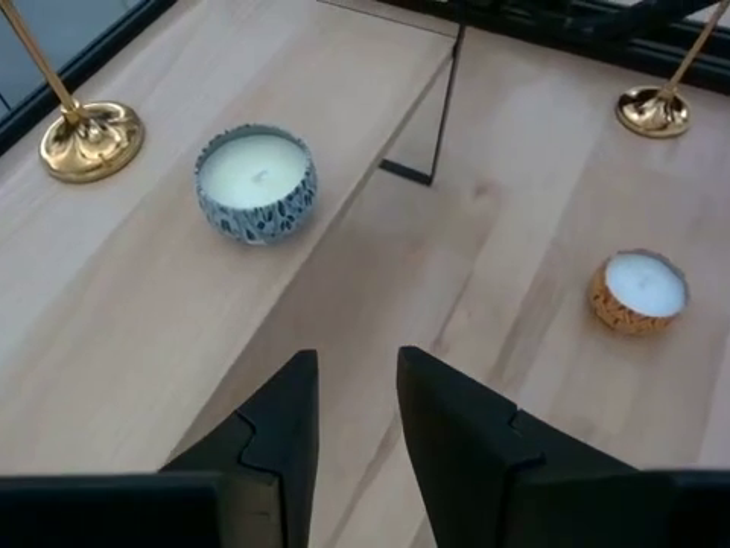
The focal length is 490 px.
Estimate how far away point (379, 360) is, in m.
0.381
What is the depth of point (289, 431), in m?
0.068
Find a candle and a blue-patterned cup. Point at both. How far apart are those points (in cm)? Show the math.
Candle: at (636, 291), depth ~ 35.7 cm
Blue-patterned cup: at (254, 165), depth ~ 25.6 cm
Gap in the image plane ~ 27.6 cm
Depth gap = 35.7 - 25.6 = 10.1 cm
Straight-line distance = sqrt(gap in the image plane**2 + depth gap**2) = sqrt(27.6**2 + 10.1**2) = 29.4 cm
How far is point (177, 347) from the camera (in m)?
0.241
